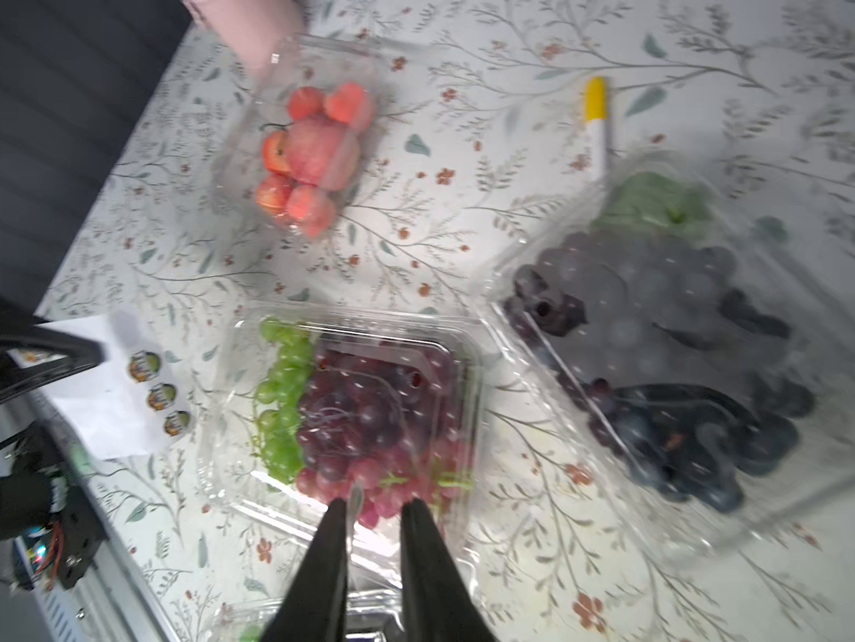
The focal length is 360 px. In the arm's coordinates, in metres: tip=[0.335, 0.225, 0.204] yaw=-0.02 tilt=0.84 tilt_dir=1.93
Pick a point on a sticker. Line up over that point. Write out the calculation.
Sticker: at (176, 422)
Spot straight below the gripper: (471, 470)
Error right in the image ≈ -0.177 m
Error up in the image ≈ 0.025 m
Image right, in the arm's axes = (cos(yaw), sin(yaw)) = (cos(-0.02), sin(-0.02)) = (1.000, -0.020)
Image up, in the arm's axes = (-sin(yaw), cos(yaw)) = (0.020, 1.000)
Move = error right * image right + error up * image up = -0.177 * (1.000, -0.020) + 0.025 * (0.020, 1.000) = (-0.176, 0.029) m
Goal = tip + move = (0.335, 0.225) + (-0.176, 0.029) = (0.159, 0.254) m
Length of the move = sqrt((-0.176)^2 + 0.029^2) = 0.178 m
Lined up before moving (within 0.02 m)? 0.178 >= 0.02, so no
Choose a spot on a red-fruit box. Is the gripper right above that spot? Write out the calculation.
Red-fruit box: at (286, 166)
Spot straight below the gripper: (471, 470)
Error right in the image ≈ -0.160 m
Error up in the image ≈ 0.253 m
Image right, in the arm's axes = (cos(yaw), sin(yaw)) = (cos(-0.02), sin(-0.02)) = (1.000, -0.020)
Image up, in the arm's axes = (-sin(yaw), cos(yaw)) = (0.020, 1.000)
Move = error right * image right + error up * image up = -0.160 * (1.000, -0.020) + 0.253 * (0.020, 1.000) = (-0.155, 0.256) m
Goal = tip + move = (0.335, 0.225) + (-0.155, 0.256) = (0.180, 0.481) m
Length of the move = sqrt((-0.155)^2 + 0.256^2) = 0.299 m
Lined up (within 0.02 m)? 0.299 >= 0.02, so no
